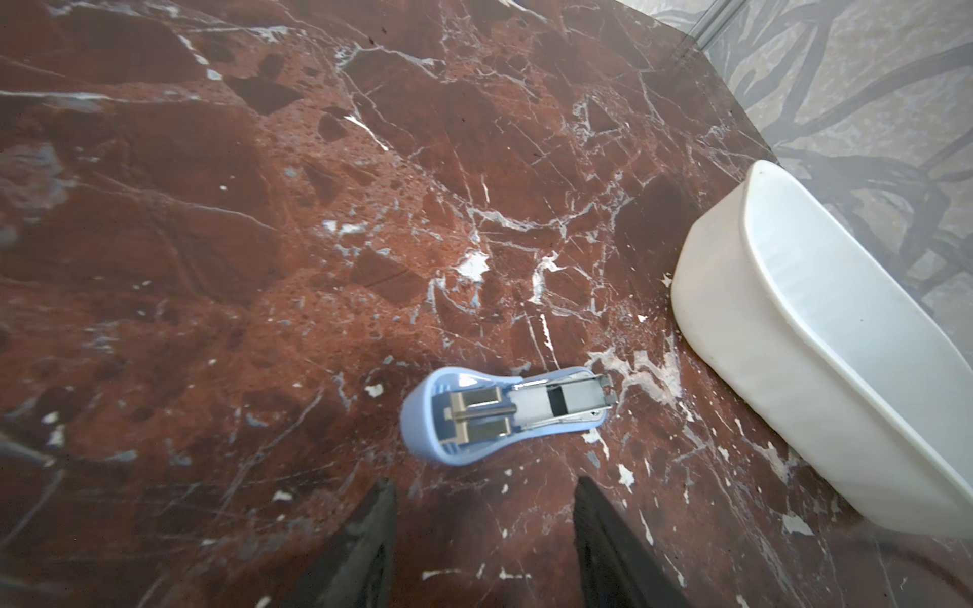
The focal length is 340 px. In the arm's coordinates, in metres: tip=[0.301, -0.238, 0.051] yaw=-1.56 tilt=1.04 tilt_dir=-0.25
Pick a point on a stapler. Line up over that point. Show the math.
Stapler: at (506, 416)
Spot straight below the gripper: (435, 503)
Offset right in the picture: about 0.019 m
Offset up in the picture: about 0.027 m
Picture right, in the arm's axes = (cos(yaw), sin(yaw)) = (cos(-1.56), sin(-1.56)) = (0.011, -1.000)
Picture up, in the arm's axes = (-sin(yaw), cos(yaw)) = (1.000, 0.011)
Move = offset right * picture right + offset up * picture up = 0.019 * (0.011, -1.000) + 0.027 * (1.000, 0.011) = (0.027, -0.019) m
Goal = tip + move = (0.301, -0.238) + (0.027, -0.019) = (0.328, -0.257) m
Length of the move = sqrt(0.027^2 + (-0.019)^2) = 0.033 m
Already lined up (within 0.02 m)? 0.033 >= 0.02, so no
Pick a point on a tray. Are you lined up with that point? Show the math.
Tray: at (763, 337)
Spot straight below the gripper: (435, 503)
Offset right in the picture: about 0.167 m
Offset up in the picture: about 0.073 m
Picture right, in the arm's axes = (cos(yaw), sin(yaw)) = (cos(-1.56), sin(-1.56)) = (0.011, -1.000)
Picture up, in the arm's axes = (-sin(yaw), cos(yaw)) = (1.000, 0.011)
Move = offset right * picture right + offset up * picture up = 0.167 * (0.011, -1.000) + 0.073 * (1.000, 0.011) = (0.075, -0.166) m
Goal = tip + move = (0.301, -0.238) + (0.075, -0.166) = (0.376, -0.404) m
Length of the move = sqrt(0.075^2 + (-0.166)^2) = 0.182 m
Lined up (within 0.02 m)? 0.182 >= 0.02, so no
